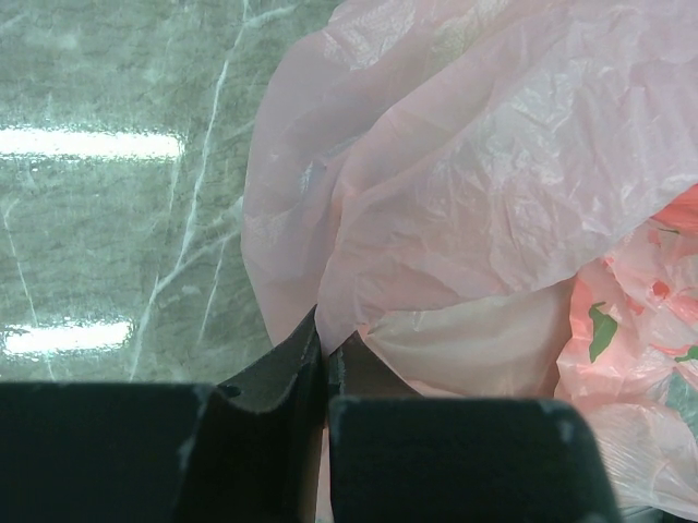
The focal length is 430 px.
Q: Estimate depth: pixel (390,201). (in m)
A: Approx. 0.158 metres.
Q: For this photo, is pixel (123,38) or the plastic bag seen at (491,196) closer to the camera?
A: The plastic bag seen at (491,196).
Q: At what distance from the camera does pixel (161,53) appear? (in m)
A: Approx. 0.210 metres.
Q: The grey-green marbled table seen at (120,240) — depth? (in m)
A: Approx. 0.216 metres.
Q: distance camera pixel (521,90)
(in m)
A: Approx. 0.158 metres.
